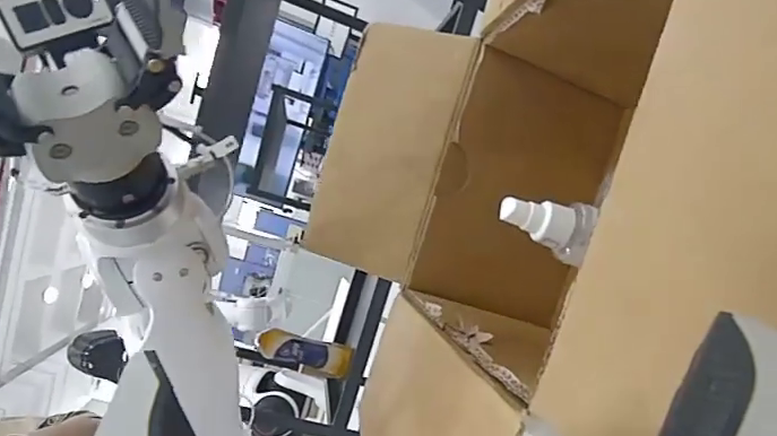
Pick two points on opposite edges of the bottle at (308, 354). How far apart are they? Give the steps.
True span ≈ 17.7 cm
Opposite edges: (257, 342), (349, 364)
Span in pixels = sqrt((349 - 257)^2 + (364 - 342)^2) = 95 px
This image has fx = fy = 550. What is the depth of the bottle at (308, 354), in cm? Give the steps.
Distance = focal length * true span / span in pixels = 550 * 17.7 / 95 = 102.5 cm
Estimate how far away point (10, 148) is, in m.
0.286
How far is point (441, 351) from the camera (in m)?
0.318
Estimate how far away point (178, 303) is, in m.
0.414
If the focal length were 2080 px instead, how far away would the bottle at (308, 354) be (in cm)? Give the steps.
Distance = focal length * true span / span in pixels = 2080 * 17.7 / 95 = 387.5 cm
